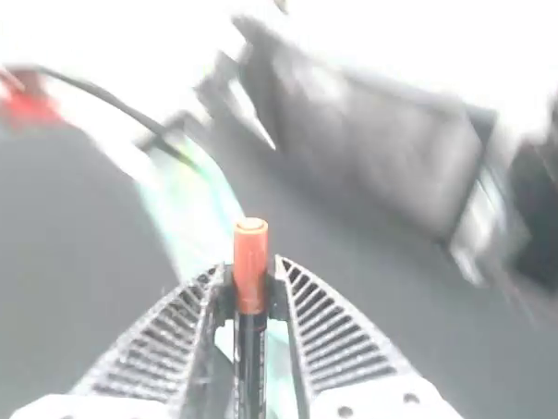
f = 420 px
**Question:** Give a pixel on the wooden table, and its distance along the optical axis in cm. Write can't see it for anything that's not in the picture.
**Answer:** can't see it

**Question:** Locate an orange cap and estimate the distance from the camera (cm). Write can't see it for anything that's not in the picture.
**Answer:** column 250, row 254, 12.4 centimetres

